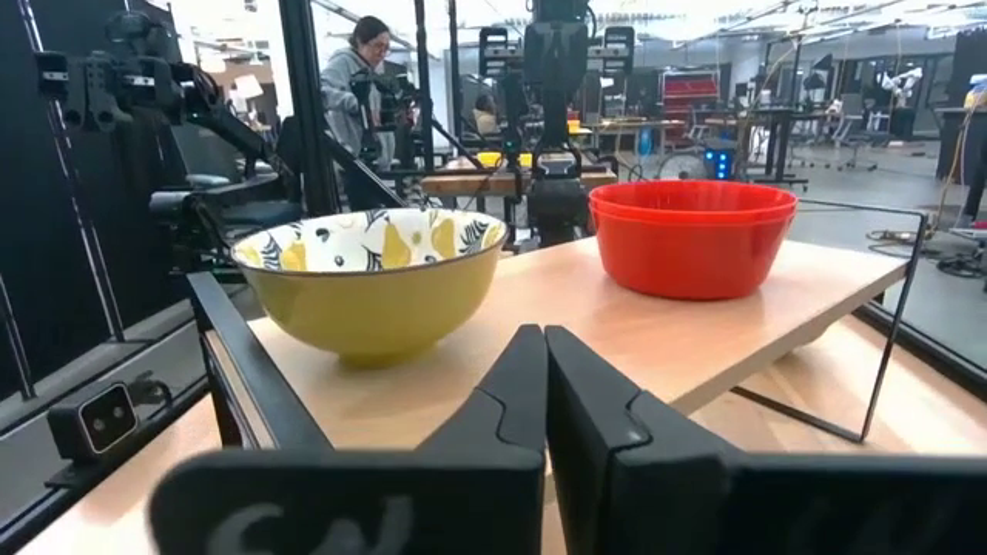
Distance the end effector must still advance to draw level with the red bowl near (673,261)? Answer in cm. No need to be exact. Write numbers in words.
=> sixteen centimetres
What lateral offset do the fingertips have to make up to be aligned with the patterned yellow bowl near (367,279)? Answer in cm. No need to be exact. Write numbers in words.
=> left: five centimetres
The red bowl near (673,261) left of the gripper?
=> no
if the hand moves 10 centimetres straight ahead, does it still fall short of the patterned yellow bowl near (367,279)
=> no
